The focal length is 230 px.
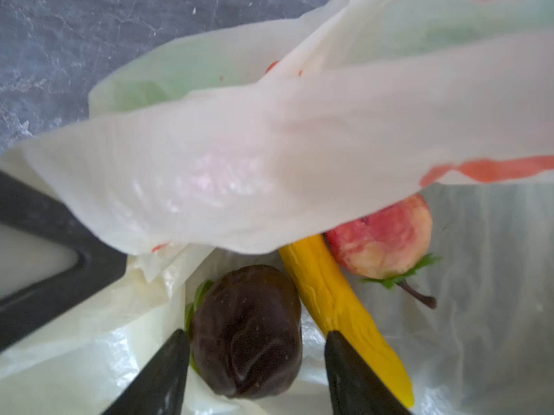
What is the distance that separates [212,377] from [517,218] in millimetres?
192

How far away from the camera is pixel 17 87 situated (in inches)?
6.20

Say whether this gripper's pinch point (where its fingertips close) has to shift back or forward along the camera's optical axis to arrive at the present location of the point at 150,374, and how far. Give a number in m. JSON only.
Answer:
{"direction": "back", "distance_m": 0.028}

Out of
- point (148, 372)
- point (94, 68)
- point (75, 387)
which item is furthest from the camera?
point (94, 68)

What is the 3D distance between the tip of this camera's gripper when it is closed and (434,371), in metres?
0.119

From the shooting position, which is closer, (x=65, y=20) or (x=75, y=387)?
(x=75, y=387)

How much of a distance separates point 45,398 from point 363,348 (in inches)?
7.83

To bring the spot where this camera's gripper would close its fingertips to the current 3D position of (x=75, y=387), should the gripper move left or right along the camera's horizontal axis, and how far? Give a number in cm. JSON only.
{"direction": "left", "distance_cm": 12.1}

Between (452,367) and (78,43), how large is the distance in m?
0.321

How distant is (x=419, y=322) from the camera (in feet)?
0.480

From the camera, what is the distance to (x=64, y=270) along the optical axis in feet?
0.218

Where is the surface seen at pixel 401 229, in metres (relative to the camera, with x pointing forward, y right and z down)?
(0.118, 0.059, 0.010)

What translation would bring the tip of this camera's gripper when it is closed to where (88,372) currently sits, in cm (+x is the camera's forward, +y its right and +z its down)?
(4.6, -11.3, 4.9)

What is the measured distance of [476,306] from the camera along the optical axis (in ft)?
0.487

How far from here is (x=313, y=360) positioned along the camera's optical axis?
0.468 feet

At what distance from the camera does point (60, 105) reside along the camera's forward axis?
157 mm

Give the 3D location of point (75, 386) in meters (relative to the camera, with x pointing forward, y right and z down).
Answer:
(0.139, -0.130, 0.108)

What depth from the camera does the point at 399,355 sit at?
144 millimetres

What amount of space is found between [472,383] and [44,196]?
8.60 inches

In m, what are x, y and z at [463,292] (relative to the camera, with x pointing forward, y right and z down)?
(0.149, 0.110, 0.048)

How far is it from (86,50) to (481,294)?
1.003ft

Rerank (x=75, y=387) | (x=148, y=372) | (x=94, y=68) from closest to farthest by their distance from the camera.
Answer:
(x=148, y=372) < (x=75, y=387) < (x=94, y=68)

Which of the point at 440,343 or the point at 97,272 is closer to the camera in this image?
the point at 97,272

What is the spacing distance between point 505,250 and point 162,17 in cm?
26.9

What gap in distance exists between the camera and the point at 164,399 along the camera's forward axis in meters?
0.069

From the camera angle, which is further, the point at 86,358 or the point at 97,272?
the point at 86,358

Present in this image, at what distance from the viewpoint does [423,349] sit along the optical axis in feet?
0.476
